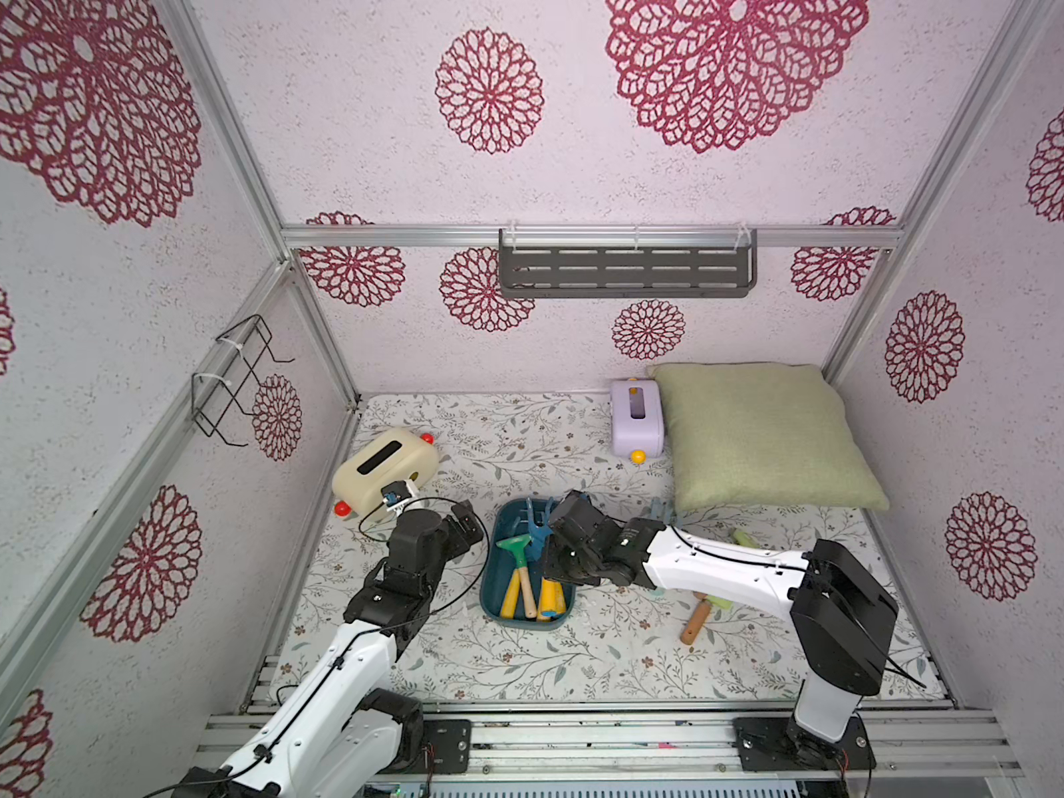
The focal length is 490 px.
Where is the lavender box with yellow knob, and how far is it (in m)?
(637, 420), 1.062 m
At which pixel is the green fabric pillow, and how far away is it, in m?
(741, 437), 0.985 m
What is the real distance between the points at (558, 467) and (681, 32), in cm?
78.2
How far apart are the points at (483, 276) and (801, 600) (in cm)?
85.8
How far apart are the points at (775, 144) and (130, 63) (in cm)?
94.6
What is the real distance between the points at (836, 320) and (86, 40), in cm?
132.0
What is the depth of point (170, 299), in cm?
70.6
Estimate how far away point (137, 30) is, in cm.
65.1
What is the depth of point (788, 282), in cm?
106.1
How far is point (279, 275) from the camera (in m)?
0.932
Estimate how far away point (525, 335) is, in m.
1.154
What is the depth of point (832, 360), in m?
1.184
